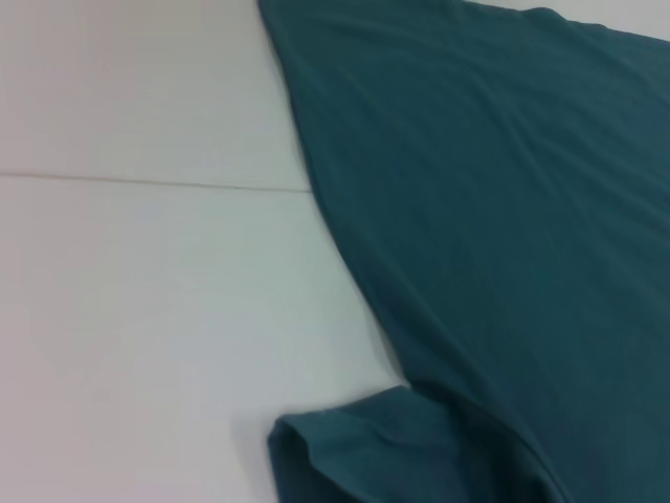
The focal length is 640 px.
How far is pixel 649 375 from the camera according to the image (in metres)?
0.318

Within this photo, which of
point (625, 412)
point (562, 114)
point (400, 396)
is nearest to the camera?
point (400, 396)

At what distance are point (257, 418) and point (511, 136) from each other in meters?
0.300

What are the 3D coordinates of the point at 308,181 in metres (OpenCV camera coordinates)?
(-0.012, -0.043, 0.365)

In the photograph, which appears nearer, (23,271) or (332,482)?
(332,482)

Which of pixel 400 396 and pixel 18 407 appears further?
pixel 400 396

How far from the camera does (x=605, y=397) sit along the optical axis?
0.301 metres

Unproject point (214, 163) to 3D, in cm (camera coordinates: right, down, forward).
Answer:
(-6.3, -5.1, 35.2)

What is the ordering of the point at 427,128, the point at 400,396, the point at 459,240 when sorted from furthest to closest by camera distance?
the point at 427,128 → the point at 459,240 → the point at 400,396

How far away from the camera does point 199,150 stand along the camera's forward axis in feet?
1.169

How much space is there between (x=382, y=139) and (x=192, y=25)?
16.0 cm

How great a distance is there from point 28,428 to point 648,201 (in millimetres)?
404

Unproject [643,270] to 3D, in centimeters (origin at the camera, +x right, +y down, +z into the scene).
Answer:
(18.7, 0.9, 38.2)

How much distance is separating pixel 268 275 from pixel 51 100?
16.0 cm

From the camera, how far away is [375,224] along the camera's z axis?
1.143 ft

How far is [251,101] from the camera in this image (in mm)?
405

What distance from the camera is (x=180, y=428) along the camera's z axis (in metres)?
0.237

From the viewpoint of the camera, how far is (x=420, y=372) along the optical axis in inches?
11.05

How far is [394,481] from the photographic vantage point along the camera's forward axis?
24.1 centimetres

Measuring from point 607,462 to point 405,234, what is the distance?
0.482 feet

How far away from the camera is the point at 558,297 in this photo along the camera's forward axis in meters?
0.344

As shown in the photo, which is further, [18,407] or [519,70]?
[519,70]

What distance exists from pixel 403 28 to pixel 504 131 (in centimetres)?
14.1
